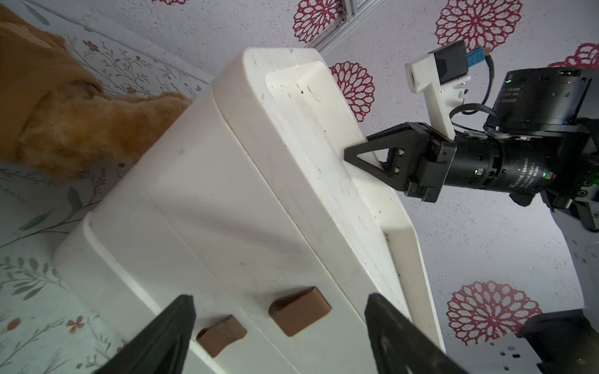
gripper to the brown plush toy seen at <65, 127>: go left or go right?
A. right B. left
B
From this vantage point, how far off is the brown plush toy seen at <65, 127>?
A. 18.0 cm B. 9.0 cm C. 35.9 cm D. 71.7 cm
A
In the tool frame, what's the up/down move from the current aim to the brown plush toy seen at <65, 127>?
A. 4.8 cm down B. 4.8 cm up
B
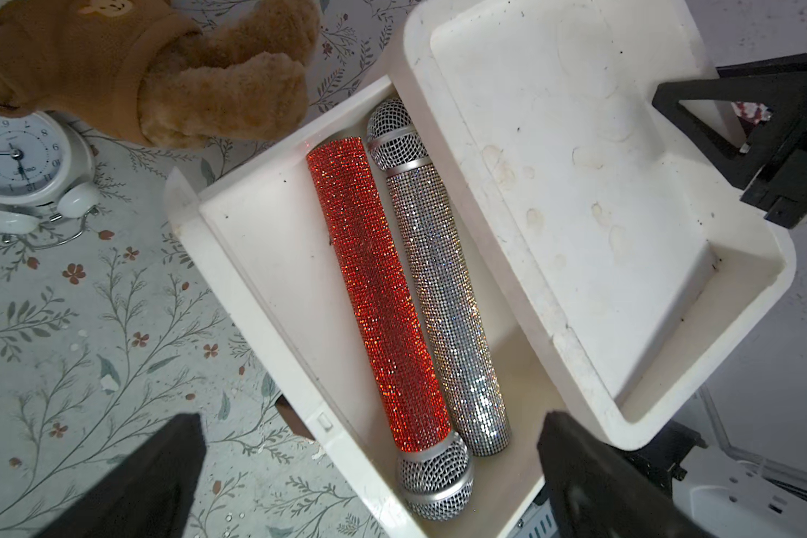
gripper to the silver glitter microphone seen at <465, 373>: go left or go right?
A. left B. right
B
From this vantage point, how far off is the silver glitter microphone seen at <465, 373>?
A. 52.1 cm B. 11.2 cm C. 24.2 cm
C
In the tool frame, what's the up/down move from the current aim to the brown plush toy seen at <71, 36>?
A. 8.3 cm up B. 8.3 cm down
A
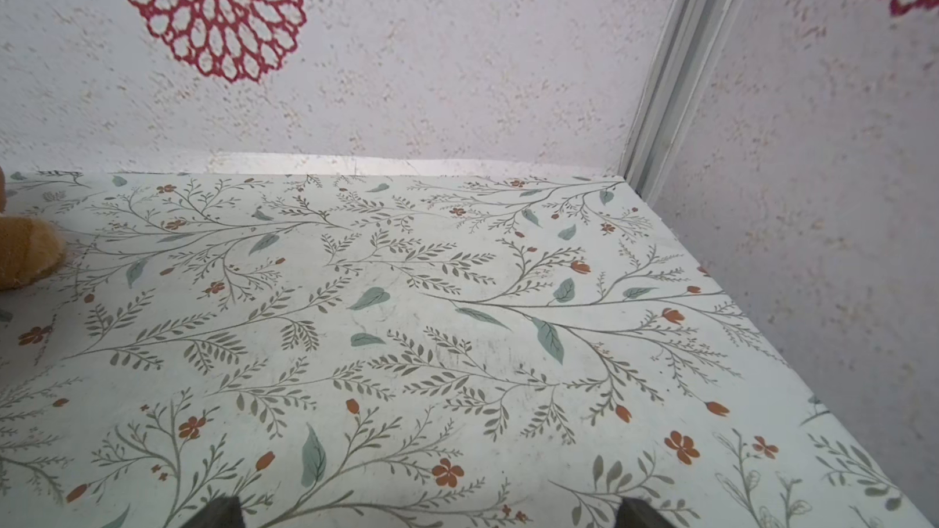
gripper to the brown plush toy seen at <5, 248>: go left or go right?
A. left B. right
A
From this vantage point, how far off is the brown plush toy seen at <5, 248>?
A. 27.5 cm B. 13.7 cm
A
